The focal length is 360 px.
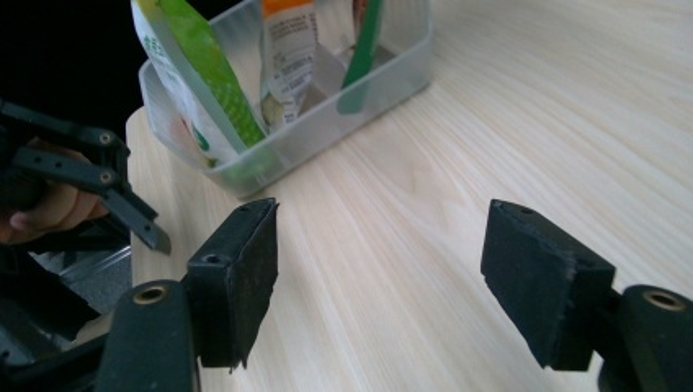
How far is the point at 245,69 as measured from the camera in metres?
0.371

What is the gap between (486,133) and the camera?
0.279 meters

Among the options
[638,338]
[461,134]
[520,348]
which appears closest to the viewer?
[638,338]

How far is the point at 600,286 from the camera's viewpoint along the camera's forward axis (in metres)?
0.067

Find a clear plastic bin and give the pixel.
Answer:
(327, 123)

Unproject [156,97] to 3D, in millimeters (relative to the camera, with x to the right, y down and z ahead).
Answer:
(-163, -85, 304)

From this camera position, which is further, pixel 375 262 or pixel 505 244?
pixel 375 262

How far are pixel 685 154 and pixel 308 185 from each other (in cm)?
25.9

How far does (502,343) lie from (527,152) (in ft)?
0.451

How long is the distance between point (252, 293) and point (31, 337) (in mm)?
175

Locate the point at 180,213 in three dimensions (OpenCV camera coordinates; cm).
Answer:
(-15.7, 1.6, 33.6)

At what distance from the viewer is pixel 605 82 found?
0.272 meters

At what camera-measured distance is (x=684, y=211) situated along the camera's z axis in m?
0.202

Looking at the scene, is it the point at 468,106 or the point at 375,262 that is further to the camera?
the point at 468,106

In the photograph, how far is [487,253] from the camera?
0.101 metres

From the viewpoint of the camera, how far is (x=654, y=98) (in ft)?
0.821

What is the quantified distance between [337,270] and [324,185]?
80mm

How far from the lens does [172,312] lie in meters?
0.061
